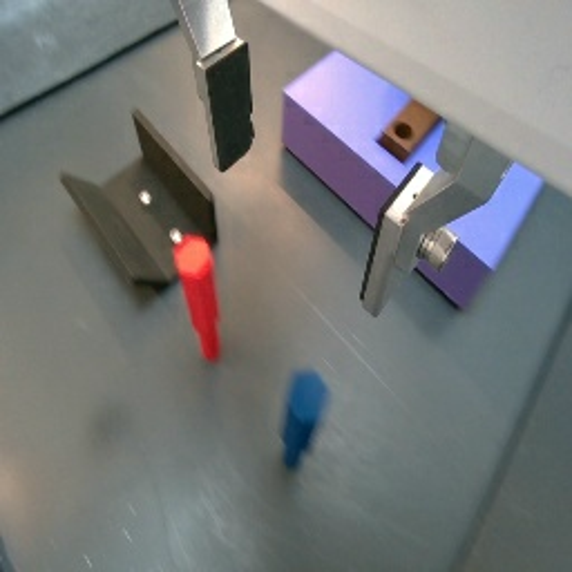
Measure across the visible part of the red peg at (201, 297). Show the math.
Actual size ≈ 1.8 cm
Edges: (188, 301), (216, 293)
Size in pixels = sqrt((216 - 188)^2 + (301 - 293)^2) = 29 px
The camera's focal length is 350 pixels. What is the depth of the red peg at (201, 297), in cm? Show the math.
Distance = focal length * actual size / size in pixels = 350 * 1.8 / 29 = 21.7 cm
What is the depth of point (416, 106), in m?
0.340
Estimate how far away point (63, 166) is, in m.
0.372
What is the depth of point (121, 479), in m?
0.250
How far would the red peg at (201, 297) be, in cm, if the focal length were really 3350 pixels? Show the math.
Distance = focal length * actual size / size in pixels = 3350 * 1.8 / 29 = 207.9 cm
